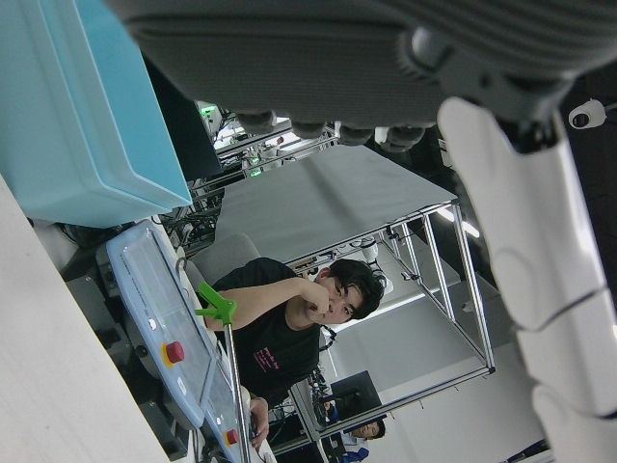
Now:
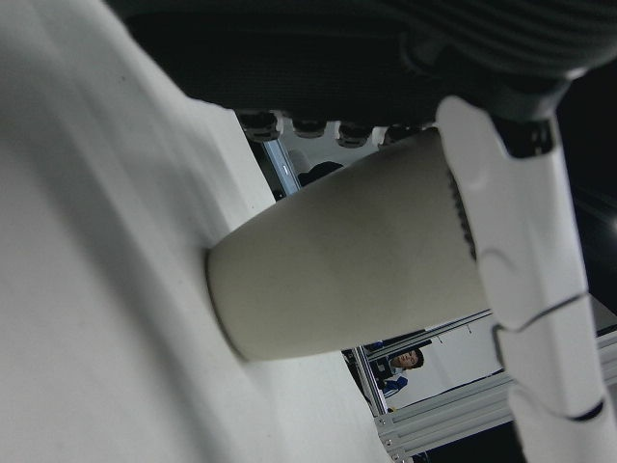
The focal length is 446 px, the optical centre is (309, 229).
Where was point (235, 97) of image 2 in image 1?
on the gripper
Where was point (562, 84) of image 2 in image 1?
on the gripper
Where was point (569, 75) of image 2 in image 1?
on the gripper
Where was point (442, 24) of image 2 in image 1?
on the gripper
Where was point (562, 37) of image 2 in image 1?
on the gripper
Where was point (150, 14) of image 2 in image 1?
on the gripper
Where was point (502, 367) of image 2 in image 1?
on the gripper
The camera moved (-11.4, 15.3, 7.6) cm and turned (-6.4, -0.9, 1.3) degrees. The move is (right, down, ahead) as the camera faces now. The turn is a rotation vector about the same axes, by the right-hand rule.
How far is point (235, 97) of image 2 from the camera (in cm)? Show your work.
In image 1: it moves with the camera, so can't triangulate
Depth by eye ≈ 8.8 cm
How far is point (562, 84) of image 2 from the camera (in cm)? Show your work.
In image 1: it moves with the camera, so can't triangulate
Depth by eye ≈ 6.5 cm
